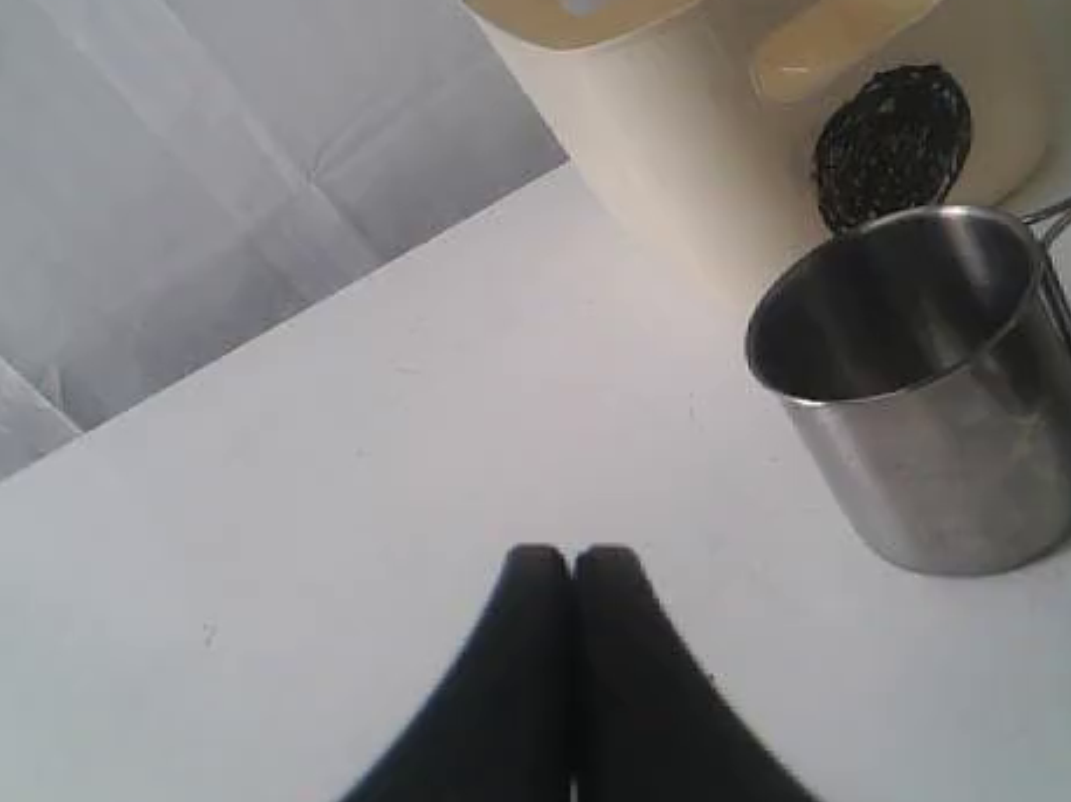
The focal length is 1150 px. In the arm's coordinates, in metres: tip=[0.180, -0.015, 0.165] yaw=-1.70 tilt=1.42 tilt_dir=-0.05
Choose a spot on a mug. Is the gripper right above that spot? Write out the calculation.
Mug: at (938, 391)
Spot straight below the gripper: below the picture
Error right in the picture ≈ 0.051 m
Error up in the picture ≈ 0.149 m
Picture right, in the arm's axes = (cos(yaw), sin(yaw)) = (cos(-1.70), sin(-1.70)) = (-0.129, -0.992)
Picture up, in the arm's axes = (-sin(yaw), cos(yaw)) = (0.992, -0.129)
Move = error right × picture right + error up × picture up = 0.051 × (-0.129, -0.992) + 0.149 × (0.992, -0.129) = (0.141, -0.070) m
Target = tip + move = (0.180, -0.015) + (0.141, -0.070) = (0.321, -0.085) m
Length of the move = √(0.141² + (-0.070)²) = 0.157 m
Lined up (within 0.02 m)? 0.157 ≥ 0.02, so no
